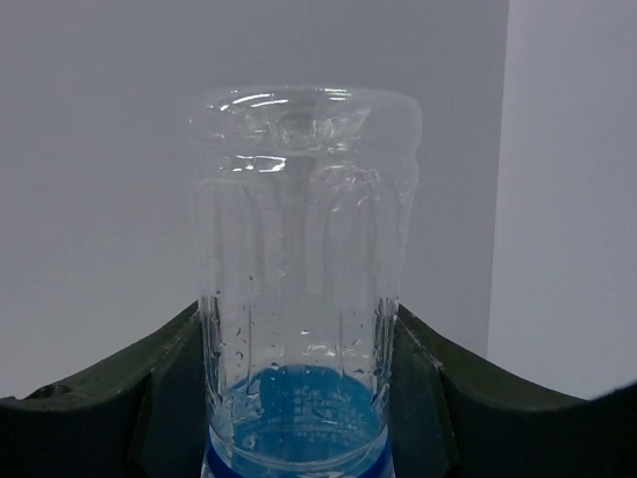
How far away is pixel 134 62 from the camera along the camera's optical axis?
1.381ft

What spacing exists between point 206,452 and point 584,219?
446 mm

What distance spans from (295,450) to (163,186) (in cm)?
39.4

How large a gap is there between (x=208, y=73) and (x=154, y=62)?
0.169 feet

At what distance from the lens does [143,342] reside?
10.1 centimetres

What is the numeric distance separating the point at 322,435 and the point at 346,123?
0.39 metres

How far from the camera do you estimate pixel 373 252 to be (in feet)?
1.75

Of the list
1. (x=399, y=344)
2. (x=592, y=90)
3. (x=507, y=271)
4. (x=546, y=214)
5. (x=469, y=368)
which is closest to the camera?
(x=469, y=368)

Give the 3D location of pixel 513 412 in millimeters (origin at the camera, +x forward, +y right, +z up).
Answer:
(52, 22, -20)

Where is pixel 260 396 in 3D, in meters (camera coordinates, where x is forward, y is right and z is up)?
(0.127, -0.016, -0.044)

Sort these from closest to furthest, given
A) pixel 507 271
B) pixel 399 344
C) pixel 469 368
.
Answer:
pixel 469 368 → pixel 399 344 → pixel 507 271

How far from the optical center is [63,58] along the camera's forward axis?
40.4 centimetres

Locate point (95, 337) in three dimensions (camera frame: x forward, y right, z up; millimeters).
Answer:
(514, -257, -114)

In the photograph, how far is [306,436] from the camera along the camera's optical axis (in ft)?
0.39

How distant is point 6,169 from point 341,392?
43.3 centimetres

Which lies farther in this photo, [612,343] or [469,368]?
[612,343]

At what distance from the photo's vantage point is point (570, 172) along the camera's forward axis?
456 millimetres

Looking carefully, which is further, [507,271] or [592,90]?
[507,271]

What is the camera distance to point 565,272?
1.611 ft

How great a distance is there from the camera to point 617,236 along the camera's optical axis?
0.42 meters

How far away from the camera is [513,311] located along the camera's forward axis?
59.8cm

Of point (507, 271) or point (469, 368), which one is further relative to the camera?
point (507, 271)

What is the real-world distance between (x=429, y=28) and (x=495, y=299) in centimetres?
35.9
